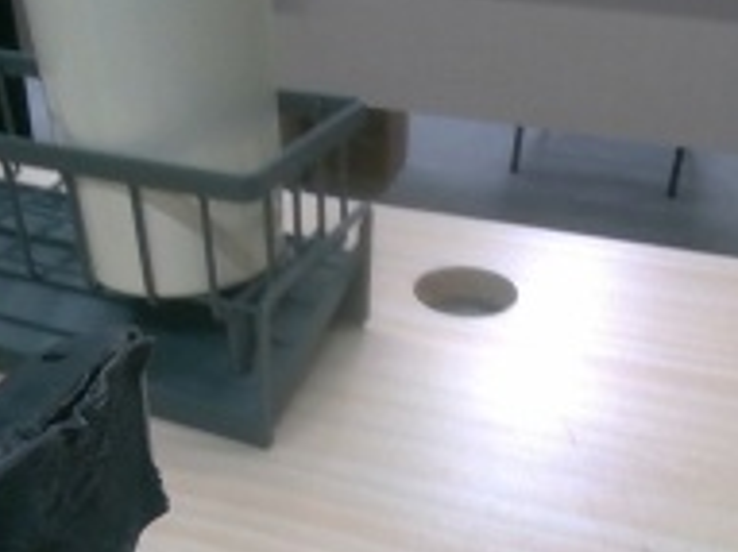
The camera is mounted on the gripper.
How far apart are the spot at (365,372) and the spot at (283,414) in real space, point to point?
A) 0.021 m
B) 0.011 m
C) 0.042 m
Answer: C) 0.042 m
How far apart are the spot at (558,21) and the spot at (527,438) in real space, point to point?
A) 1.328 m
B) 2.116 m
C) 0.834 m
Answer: A) 1.328 m
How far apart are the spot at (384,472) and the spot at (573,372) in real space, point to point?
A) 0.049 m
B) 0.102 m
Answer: B) 0.102 m
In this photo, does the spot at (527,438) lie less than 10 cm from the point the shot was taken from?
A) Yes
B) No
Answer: B) No
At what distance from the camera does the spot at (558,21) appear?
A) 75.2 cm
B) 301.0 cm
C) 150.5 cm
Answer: C) 150.5 cm
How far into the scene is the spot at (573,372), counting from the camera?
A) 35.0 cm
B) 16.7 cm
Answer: A) 35.0 cm
